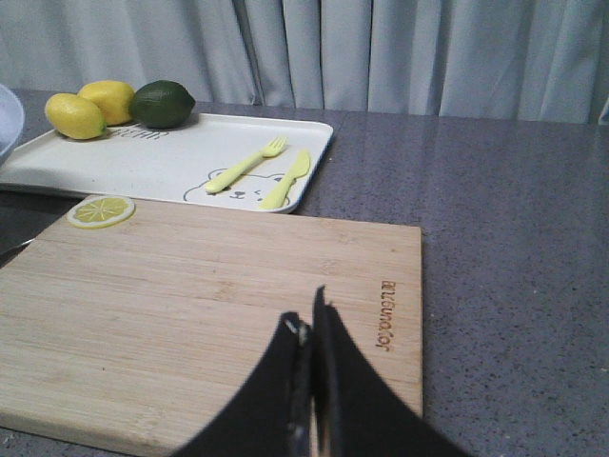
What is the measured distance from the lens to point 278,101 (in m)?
0.778

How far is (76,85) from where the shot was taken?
854 millimetres

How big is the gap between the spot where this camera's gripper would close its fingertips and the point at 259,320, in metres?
0.209

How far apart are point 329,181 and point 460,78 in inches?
12.02

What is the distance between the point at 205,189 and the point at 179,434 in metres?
0.302

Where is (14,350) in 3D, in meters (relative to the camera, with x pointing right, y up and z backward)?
(-0.182, -0.084, -0.300)

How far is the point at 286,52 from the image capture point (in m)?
0.739

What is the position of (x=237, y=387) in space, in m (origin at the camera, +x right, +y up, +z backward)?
(-0.037, -0.099, -0.273)

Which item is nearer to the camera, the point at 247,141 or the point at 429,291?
the point at 429,291

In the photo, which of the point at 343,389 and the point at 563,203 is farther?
the point at 563,203

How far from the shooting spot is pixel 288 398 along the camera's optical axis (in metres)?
0.076

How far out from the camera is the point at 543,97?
2.264 ft

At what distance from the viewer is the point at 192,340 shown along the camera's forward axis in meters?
0.305

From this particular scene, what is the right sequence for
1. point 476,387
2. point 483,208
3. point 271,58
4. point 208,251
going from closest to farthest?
point 476,387 → point 208,251 → point 483,208 → point 271,58

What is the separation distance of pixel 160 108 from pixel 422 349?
1.622 feet

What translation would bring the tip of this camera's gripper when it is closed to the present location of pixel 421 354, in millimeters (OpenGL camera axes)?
(71, -53, -175)

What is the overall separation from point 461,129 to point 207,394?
553mm

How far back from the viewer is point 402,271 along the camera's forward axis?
36.4 centimetres

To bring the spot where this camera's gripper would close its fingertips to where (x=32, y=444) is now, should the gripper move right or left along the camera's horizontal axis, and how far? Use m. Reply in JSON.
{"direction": "left", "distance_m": 0.153}

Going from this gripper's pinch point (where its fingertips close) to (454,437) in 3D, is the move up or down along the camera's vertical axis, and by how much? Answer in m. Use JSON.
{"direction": "down", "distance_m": 0.089}

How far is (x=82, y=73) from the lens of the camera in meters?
0.839

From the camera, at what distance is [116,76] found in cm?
82.7

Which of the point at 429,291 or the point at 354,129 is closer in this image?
the point at 429,291

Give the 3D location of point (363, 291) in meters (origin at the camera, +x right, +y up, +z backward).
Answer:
(0.045, -0.054, -0.344)

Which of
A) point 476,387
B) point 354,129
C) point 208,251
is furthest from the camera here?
point 354,129

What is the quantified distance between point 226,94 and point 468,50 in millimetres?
391

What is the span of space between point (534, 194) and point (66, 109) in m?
0.577
